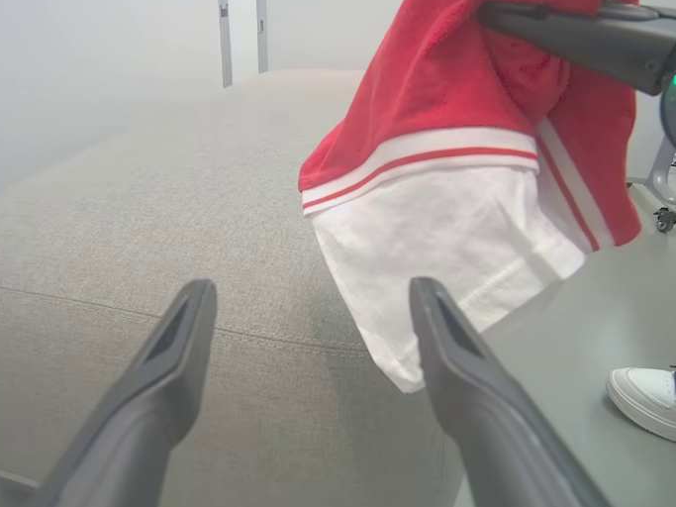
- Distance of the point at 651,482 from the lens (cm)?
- about 60.3cm
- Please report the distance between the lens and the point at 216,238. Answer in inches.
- about 15.6in
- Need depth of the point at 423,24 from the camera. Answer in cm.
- about 20.6cm
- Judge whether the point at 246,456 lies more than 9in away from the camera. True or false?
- true
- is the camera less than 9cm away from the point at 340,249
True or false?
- false
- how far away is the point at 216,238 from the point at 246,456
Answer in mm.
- about 168mm
